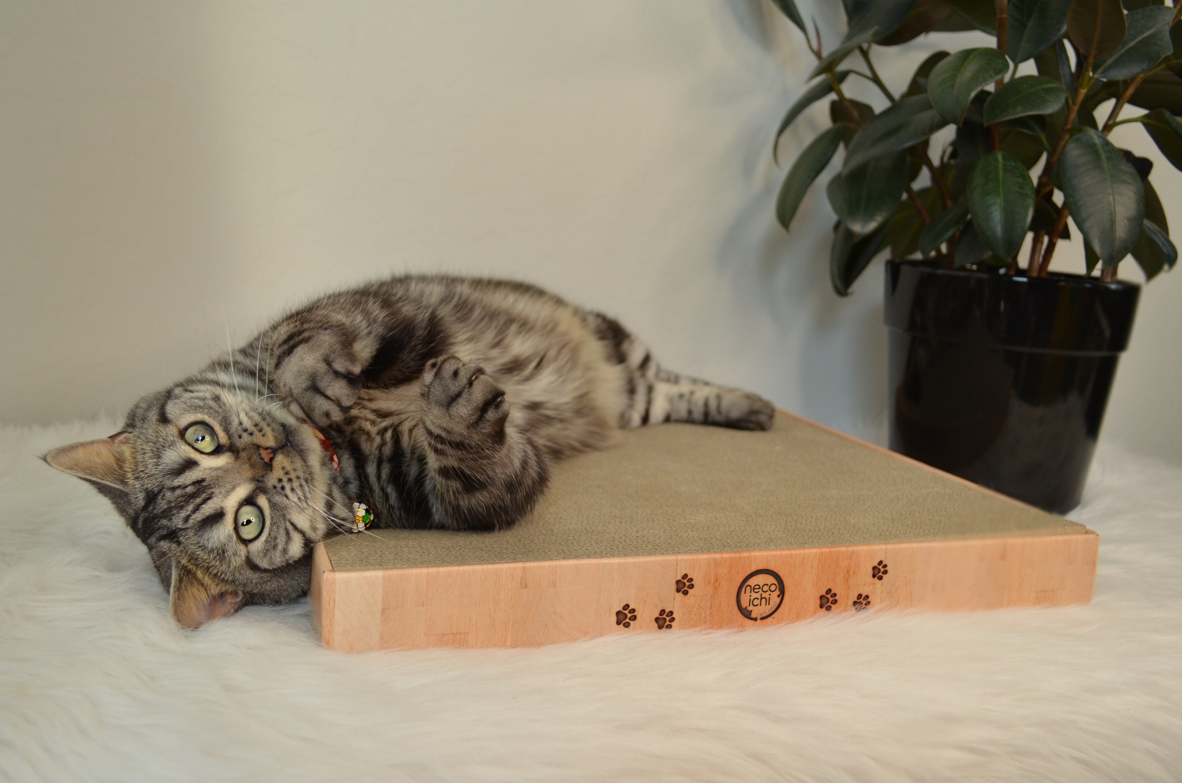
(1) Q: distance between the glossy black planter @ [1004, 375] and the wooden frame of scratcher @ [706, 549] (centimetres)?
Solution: 34.2
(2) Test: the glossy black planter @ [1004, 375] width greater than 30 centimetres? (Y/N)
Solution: N
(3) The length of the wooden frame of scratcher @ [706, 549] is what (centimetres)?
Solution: 46.3
